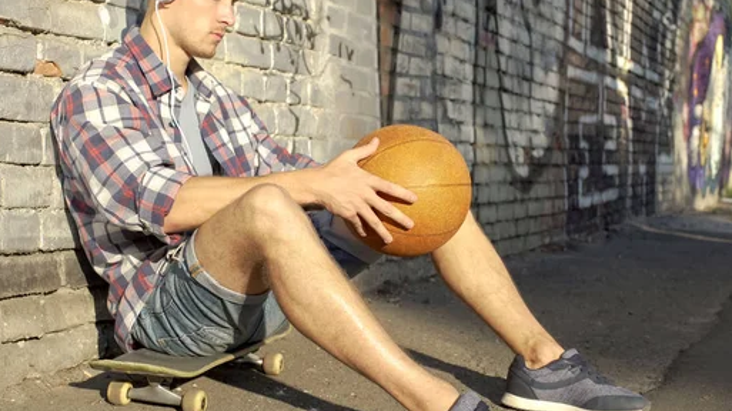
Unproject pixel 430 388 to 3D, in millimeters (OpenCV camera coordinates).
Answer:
(164, 467, 2584)

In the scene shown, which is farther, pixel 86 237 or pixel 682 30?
pixel 682 30

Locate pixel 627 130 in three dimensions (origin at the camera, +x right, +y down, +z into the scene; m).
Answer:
(3.22, -0.92, 12.47)

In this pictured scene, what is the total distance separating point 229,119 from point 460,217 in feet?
3.39

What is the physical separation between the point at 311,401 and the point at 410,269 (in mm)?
2962

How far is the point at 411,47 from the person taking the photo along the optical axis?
648 centimetres

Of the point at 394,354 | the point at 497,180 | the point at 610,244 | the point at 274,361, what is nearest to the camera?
the point at 394,354

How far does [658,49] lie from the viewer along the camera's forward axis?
14.4 metres

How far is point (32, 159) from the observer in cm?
347

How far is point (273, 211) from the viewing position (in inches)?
104

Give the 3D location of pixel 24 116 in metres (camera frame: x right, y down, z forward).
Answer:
(-1.14, -0.30, 3.44)

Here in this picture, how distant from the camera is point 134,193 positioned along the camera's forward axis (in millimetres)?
2932

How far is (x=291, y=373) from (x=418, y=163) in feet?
4.05

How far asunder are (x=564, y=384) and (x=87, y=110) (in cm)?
169

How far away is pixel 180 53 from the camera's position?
3415mm

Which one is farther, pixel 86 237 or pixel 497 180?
pixel 497 180

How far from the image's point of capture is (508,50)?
8182 millimetres

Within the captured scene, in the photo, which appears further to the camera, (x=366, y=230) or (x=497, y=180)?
(x=497, y=180)

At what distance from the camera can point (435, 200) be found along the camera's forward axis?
2.89 m

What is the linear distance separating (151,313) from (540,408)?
4.14 feet

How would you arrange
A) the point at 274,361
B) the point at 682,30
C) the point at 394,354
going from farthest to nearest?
the point at 682,30, the point at 274,361, the point at 394,354

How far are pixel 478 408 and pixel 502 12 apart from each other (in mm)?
5819

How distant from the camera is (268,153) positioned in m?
3.73
